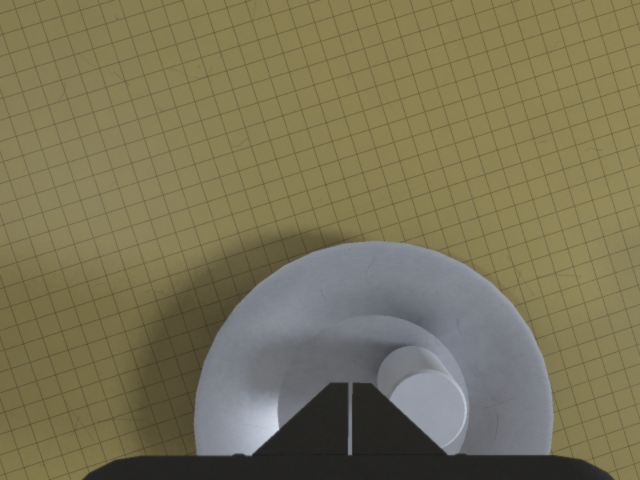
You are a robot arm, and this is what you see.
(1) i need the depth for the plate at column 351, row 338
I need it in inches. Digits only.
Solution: 9.6
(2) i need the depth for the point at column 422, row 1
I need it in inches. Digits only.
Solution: 9.5
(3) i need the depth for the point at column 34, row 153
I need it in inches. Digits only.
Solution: 9.9
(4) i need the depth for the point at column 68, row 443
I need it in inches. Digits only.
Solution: 10.0
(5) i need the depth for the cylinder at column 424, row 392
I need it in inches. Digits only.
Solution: 7.8
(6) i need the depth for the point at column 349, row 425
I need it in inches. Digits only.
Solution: 9.6
